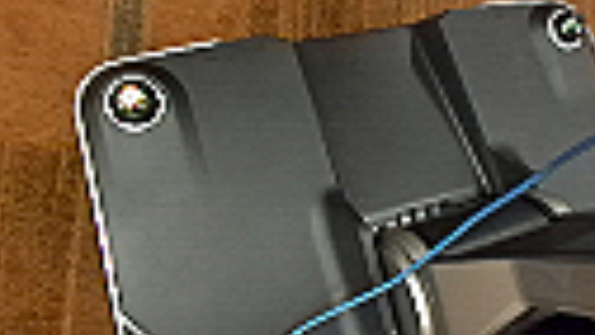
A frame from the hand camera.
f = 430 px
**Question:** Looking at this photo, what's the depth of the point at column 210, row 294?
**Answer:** ~394 millimeters

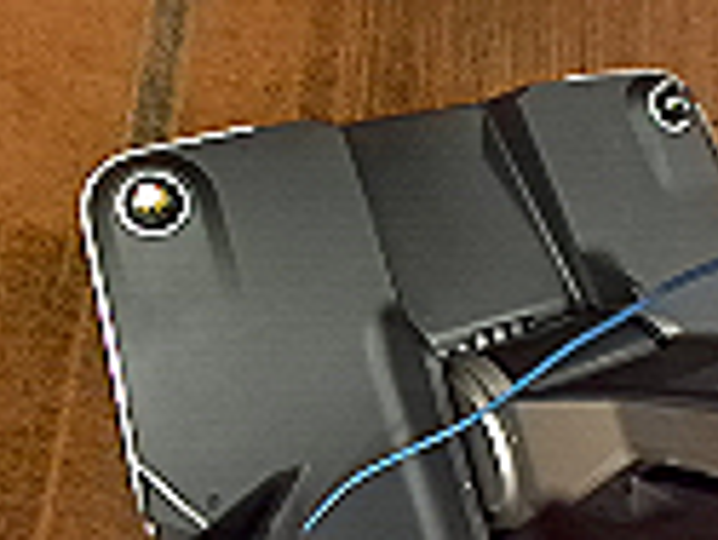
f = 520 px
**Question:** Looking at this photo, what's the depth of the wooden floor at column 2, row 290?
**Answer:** ~634 millimeters

